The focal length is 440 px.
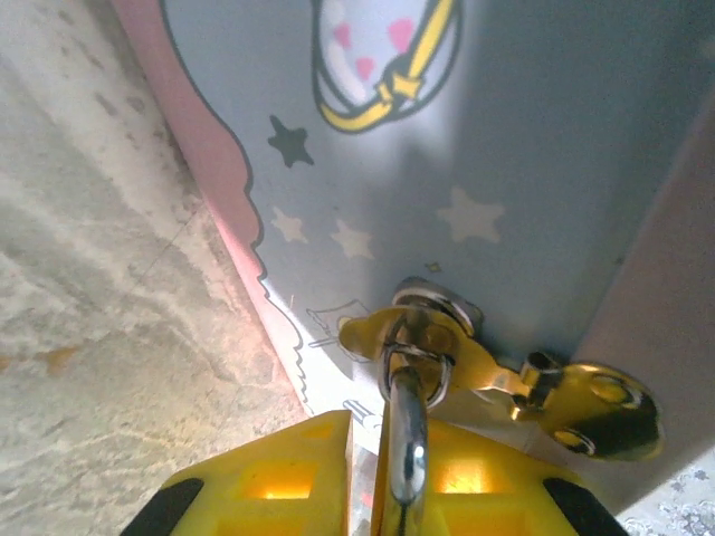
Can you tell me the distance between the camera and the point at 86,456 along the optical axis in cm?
7.0

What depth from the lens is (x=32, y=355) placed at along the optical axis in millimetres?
58

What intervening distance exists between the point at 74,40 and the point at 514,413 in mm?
74

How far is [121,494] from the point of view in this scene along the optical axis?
0.080m

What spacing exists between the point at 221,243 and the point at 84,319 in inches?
1.02

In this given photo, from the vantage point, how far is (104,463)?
7.4cm

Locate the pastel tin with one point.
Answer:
(536, 145)

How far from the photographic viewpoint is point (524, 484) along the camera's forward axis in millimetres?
60

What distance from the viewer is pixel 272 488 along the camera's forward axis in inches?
2.82

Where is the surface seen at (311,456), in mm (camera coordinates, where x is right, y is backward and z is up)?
(-8, -70, -30)

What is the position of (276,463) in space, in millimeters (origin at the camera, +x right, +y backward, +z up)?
(-14, -70, -31)

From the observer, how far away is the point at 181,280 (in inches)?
2.96

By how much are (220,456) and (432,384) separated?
36 millimetres

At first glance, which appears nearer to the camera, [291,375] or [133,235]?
[133,235]

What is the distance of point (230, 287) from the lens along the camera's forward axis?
87mm

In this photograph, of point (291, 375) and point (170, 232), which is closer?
point (170, 232)

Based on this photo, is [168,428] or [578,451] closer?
[578,451]
